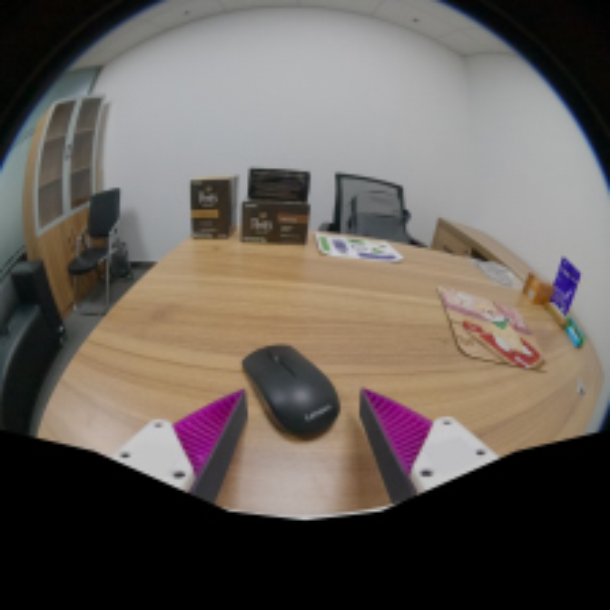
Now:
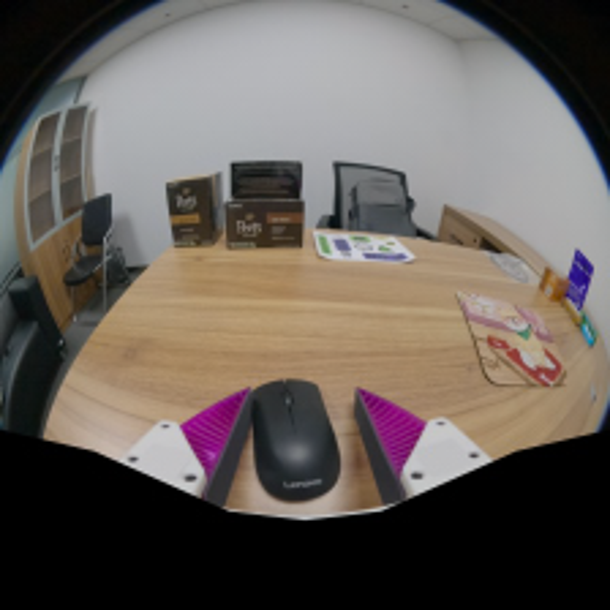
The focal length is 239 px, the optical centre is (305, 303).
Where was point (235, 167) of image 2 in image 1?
[253, 172]
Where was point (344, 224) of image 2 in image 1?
[343, 230]
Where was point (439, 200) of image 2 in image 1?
[435, 214]
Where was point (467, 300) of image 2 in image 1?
[446, 293]
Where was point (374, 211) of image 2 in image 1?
[371, 220]
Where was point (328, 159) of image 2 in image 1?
[330, 170]
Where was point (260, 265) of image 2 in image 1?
[270, 256]
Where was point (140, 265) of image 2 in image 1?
[144, 261]
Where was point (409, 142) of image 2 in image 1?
[409, 157]
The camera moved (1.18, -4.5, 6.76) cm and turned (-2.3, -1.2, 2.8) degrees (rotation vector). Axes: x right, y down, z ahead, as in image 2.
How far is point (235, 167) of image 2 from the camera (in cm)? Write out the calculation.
Same point in image 1: (253, 172)
Lens distortion: too large to triangulate
Depth by eye ≈ 36.3 cm
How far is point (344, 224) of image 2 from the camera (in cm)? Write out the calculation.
Same point in image 1: (343, 230)
Lens distortion: small
With the camera's turn undone = (343, 230) rotated by (2.3, 1.2, -2.8) degrees = (345, 217)
Disparity in y = 217 - 224 = -7 px, too small to triangulate
Depth by eye ≈ 119.2 cm
